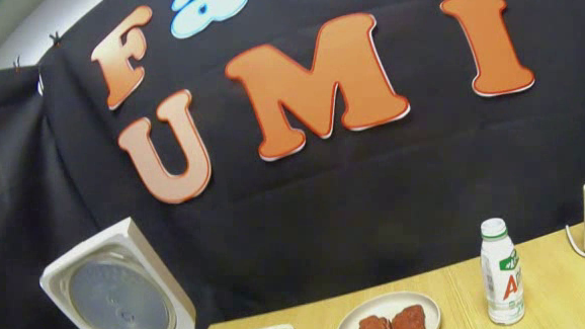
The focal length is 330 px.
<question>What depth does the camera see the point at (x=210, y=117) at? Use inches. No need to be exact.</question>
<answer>33 inches.</answer>
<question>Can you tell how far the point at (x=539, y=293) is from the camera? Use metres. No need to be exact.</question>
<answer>0.41 metres.</answer>
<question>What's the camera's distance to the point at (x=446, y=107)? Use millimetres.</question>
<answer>686 millimetres.</answer>
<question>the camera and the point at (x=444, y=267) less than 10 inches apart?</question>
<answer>No.</answer>
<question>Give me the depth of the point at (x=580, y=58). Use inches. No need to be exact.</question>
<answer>22 inches.</answer>
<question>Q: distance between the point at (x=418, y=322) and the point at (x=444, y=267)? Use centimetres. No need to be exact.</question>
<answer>24 centimetres.</answer>
